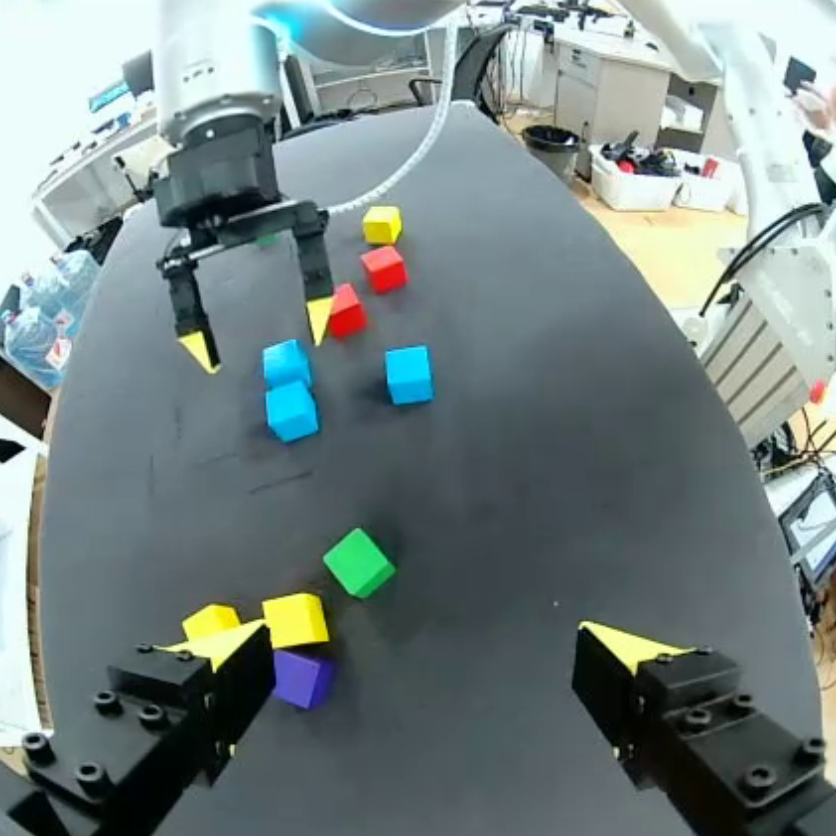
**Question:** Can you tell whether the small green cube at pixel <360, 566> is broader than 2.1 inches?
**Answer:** nope

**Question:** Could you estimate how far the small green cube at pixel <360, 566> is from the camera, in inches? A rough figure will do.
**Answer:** In this image, the depth of the small green cube at pixel <360, 566> is roughly 10 inches.

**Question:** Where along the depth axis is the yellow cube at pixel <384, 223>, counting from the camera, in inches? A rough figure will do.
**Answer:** Seen from the camera, the yellow cube at pixel <384, 223> lies at a depth of 14 inches.

